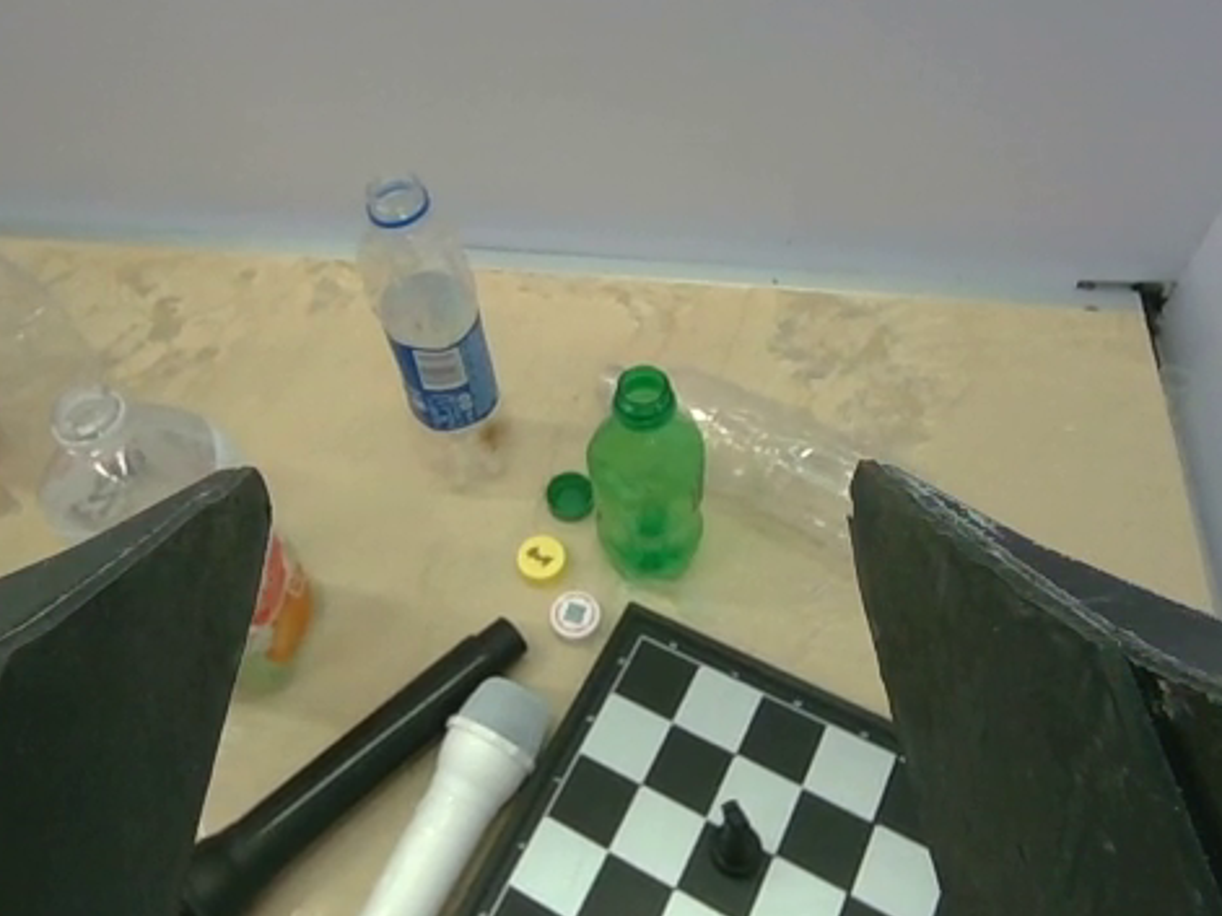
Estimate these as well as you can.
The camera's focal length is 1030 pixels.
Q: A vertical line sweeps across the photo from left to right. Which does it reach last, the black microphone or the bottle at [649, 442]?
A: the bottle
Q: Which side of the bottle at [649, 442], left or right as the camera sees it, would you poke so that it slides farther from the black microphone?
A: left
